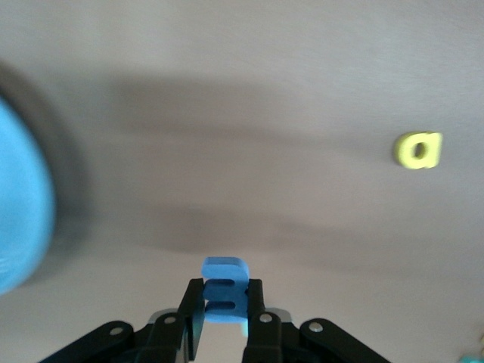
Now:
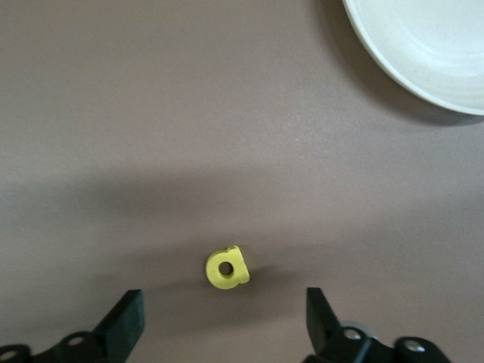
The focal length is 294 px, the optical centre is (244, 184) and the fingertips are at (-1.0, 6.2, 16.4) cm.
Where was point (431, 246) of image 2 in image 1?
out of view
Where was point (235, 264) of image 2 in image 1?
[431, 147]
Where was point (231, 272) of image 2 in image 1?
[422, 154]
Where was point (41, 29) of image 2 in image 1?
out of view
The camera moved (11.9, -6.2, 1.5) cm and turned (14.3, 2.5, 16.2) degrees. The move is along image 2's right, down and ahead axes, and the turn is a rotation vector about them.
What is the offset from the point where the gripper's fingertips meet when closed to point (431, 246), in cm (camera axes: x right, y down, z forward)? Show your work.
In image 1: out of view, so can't triangulate
Estimated depth: about 20.6 cm
Right of the camera: about 13.3 cm
Down from the camera: about 4.3 cm
From the fingertips = (right, down, depth) - fingertips = (13.3, 4.3, 20.6) - (-1.0, 6.2, 16.4) = (14.3, -1.9, 4.2) cm
Is that point where the fingertips would close? no
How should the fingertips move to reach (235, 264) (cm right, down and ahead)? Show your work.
In image 1: (431, 147)
Lens distortion: small
With the camera's turn undone = (431, 147) rotated by (-14.3, -2.5, -16.2) degrees = (403, 173)
Disparity in x = 403 - 235 = 168 px
Pixels from centre = 403 - 244 = 159 px
Depth = (focal length * move right - pixels from centre * move ahead) / disparity = (294 * 11.9 - 159 * 1.5) / 168 = (3498.6 - 238.5) / 168 = 3260.1 / 168 = 19.4 cm
Right of the camera = (x - centre x) * depth / focal length = (235 - 244) * 19.4 / 294 = -0.6 cm
Down from the camera = (y - centre y) * depth / focal length = (264 - 184) * 19.4 / 294 = 5.3 cm
From the fingertips = (right, down, depth) - fingertips = (-0.6, 5.3, 19.4) - (-1.0, 6.2, 16.4) = (0.4, -0.9, 3.0) cm
Is that point where the fingertips would close? no
